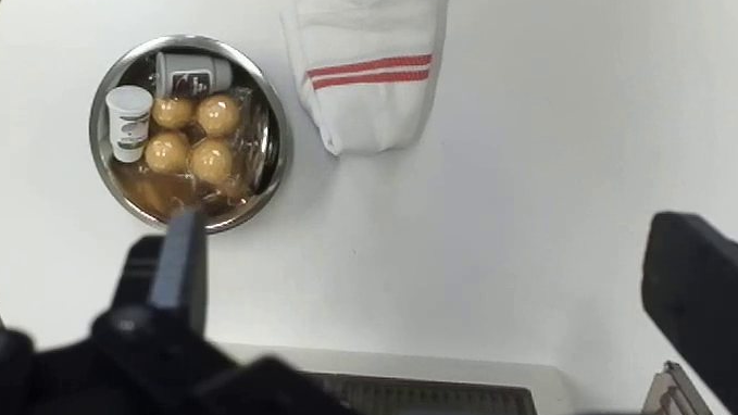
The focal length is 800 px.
<question>Taking 0.36 m as the threshold, is the round table @ (608,87) beyond it from the camera? Answer in JSON.</question>
<answer>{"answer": true}</answer>
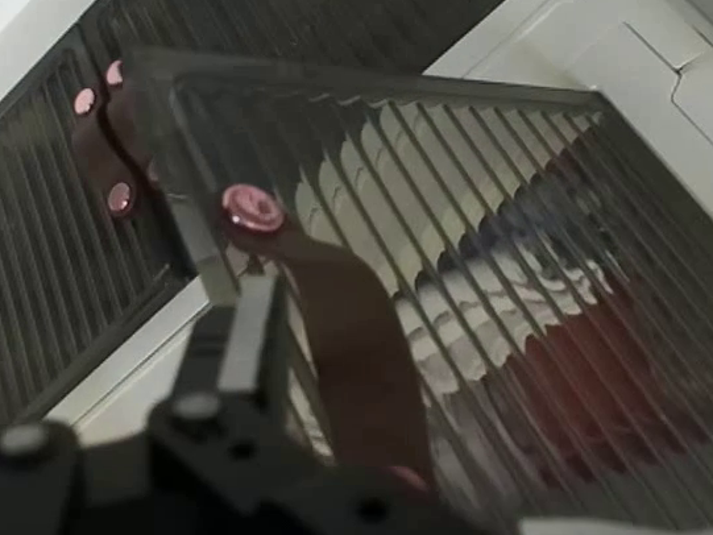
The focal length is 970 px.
<question>Taking 0.9 m as the threshold, is the point at (318,27) beyond it from the camera? Answer in JSON.</question>
<answer>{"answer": false}</answer>
